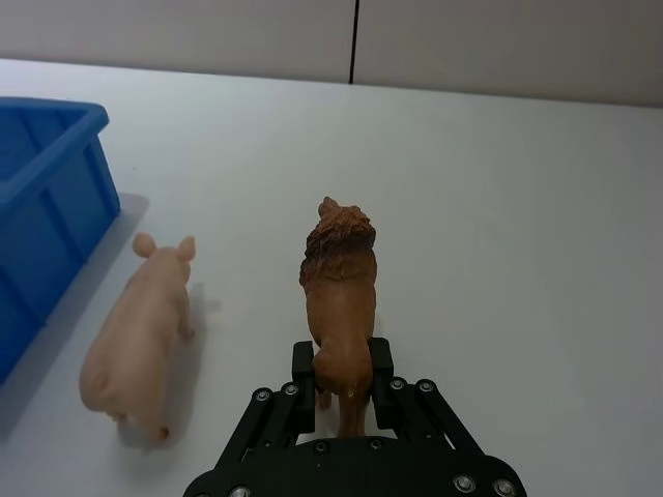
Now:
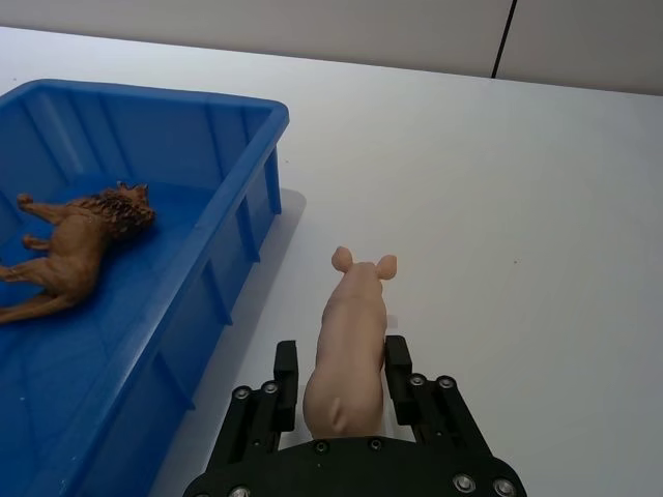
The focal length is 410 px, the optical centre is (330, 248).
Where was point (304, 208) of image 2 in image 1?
[145, 211]
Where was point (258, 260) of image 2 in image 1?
[85, 259]
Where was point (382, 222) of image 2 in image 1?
[223, 216]
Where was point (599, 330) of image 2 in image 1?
[409, 293]
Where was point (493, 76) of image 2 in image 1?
[350, 81]
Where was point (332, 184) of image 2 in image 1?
[178, 186]
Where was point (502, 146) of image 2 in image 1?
[348, 142]
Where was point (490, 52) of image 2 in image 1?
[343, 59]
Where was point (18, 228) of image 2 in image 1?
out of view
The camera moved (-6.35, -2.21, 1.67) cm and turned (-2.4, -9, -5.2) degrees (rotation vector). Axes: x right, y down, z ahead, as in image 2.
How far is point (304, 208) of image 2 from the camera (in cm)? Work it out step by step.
Match in image 1: (145, 211)
Lens distortion: small
With the camera's turn undone = (145, 211) rotated by (2.4, 9, 5.2) degrees = (222, 183)
Shift in x = 222 − 304 = -82 px
Pixels from centre = 222 − 330 = -108 px
Depth = (focal length × move right − pixels from centre × move ahead) / shift = (410 × (-6.35) − (-108) × 1.67) / (-82) = (-2603.5 − (-180.36)) / (-82) = -2423.14 / (-82) = 29.6 cm
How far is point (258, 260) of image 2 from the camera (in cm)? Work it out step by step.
Match in image 1: (85, 259)
Lens distortion: small
With the camera's turn undone = (85, 259) rotated by (2.4, 9, 5.2) degrees = (166, 224)
Shift in x = 166 − 258 = -92 px
Pixels from centre = 166 − 330 = -164 px
Depth = (focal length × move right − pixels from centre × move ahead) / shift = (410 × (-6.35) − (-164) × 1.67) / (-92) = (-2603.5 − (-273.88)) / (-92) = -2329.62 / (-92) = 25.3 cm
